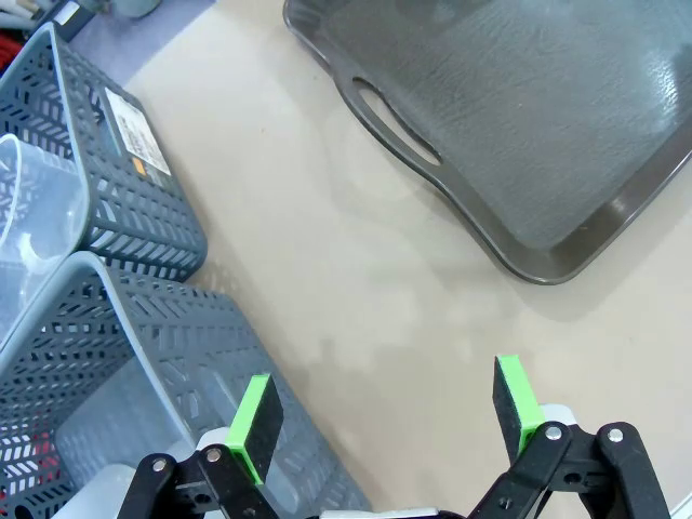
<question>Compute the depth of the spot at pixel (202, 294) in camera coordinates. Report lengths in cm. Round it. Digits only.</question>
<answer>23</answer>
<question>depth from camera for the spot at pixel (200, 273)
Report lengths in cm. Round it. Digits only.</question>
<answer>28</answer>
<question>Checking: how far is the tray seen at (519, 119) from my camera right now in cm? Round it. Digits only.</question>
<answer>23</answer>
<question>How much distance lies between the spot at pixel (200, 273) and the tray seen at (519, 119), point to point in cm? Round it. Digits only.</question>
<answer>25</answer>
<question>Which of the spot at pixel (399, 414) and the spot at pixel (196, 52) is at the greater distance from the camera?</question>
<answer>spot at pixel (196, 52)</answer>
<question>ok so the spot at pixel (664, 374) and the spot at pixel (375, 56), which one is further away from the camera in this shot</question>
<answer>spot at pixel (375, 56)</answer>
